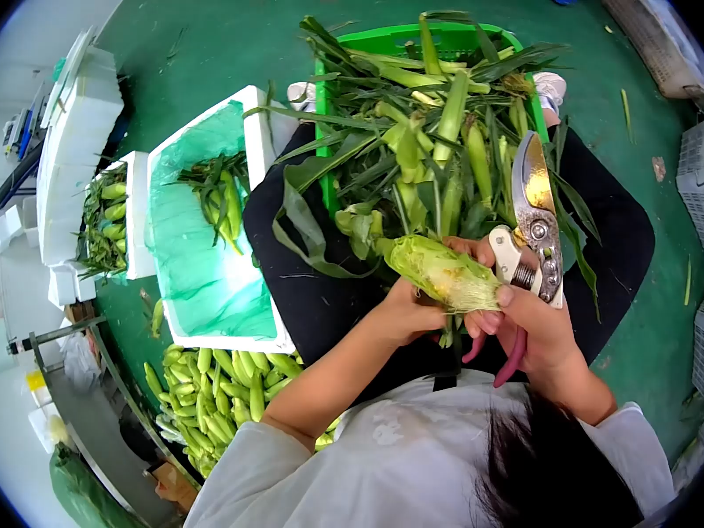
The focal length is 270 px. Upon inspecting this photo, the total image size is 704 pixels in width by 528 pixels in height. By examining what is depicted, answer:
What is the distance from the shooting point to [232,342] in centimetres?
57.0

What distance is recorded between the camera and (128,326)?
4.245 feet

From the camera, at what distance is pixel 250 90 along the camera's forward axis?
473mm

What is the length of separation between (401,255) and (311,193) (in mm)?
260

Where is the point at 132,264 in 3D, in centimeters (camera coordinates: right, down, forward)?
(-74.1, 0.6, 69.2)

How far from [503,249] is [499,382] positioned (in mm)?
127

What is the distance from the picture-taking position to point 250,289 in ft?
2.879

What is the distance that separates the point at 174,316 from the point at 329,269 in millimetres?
604

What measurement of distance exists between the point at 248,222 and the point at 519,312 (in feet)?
1.229

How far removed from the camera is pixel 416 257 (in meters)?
0.193

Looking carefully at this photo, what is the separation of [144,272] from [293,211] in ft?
2.251

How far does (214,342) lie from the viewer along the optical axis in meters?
0.587

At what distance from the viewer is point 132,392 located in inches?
59.11

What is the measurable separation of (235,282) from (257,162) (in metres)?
0.519

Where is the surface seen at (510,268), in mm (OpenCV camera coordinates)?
(112, 4, 169)

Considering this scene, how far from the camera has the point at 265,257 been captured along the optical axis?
1.265 feet

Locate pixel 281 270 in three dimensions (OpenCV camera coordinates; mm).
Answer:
(-101, 10, 381)

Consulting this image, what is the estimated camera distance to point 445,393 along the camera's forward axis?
298 millimetres
